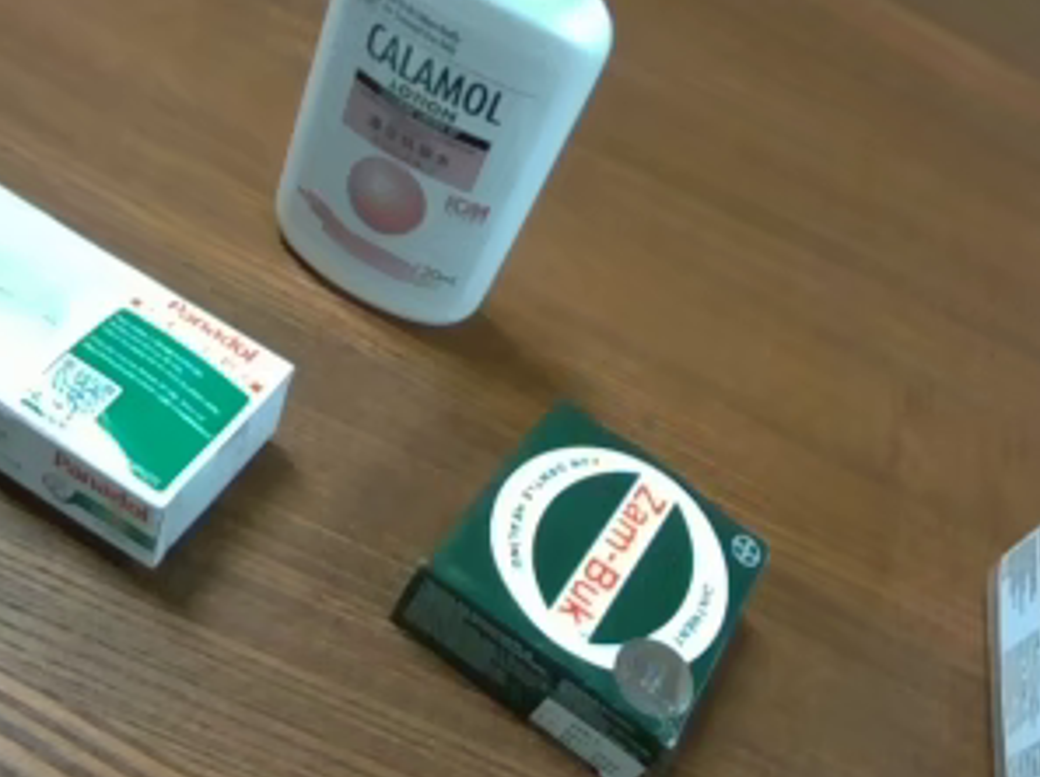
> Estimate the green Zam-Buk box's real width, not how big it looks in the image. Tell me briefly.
About 61mm, judging by the image.
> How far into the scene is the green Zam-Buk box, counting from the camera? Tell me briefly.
It's 240mm away.
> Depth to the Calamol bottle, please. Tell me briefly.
Maybe 239mm.
